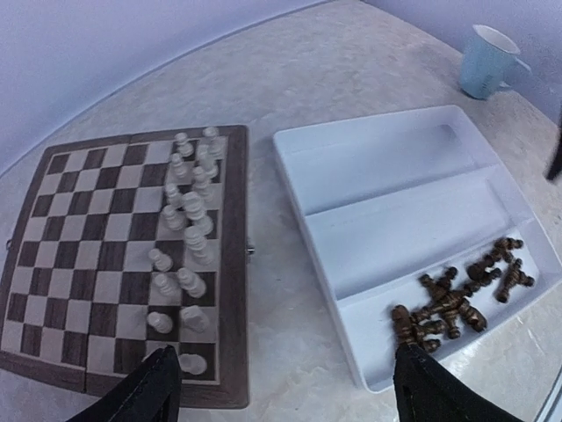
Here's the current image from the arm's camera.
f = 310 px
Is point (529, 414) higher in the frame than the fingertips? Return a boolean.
False.
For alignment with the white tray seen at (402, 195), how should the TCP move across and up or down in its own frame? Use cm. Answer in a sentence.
Move 12.6 cm to the right and 3.3 cm down.
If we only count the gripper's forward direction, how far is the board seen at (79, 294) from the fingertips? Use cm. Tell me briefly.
12.1 cm ahead.
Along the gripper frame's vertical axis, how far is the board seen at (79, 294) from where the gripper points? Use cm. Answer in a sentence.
The up/down offset of the board seen at (79, 294) from the tool axis, in the gripper frame, is 8.9 cm down.
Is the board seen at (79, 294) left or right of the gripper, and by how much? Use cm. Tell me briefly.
From here, 19.0 cm to the left.
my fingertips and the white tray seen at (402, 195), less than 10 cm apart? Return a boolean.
False
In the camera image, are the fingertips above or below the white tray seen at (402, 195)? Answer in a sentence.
In the camera image, the fingertips are below the white tray seen at (402, 195).
